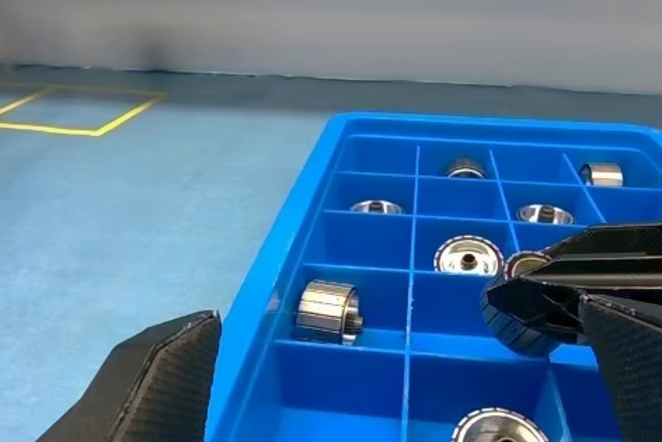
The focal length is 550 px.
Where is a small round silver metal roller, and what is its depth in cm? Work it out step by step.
Pixel: (474, 256)
Edges: (435, 255), (501, 255)
Apparent size = 501 - 435 = 66 px
True size ≈ 3.2 cm
Distance = focal length · true size / apparent size = 550 · 3.2 / 66 = 26.7 cm
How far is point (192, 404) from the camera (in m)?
0.088
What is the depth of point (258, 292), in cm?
20.6
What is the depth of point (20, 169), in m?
0.450
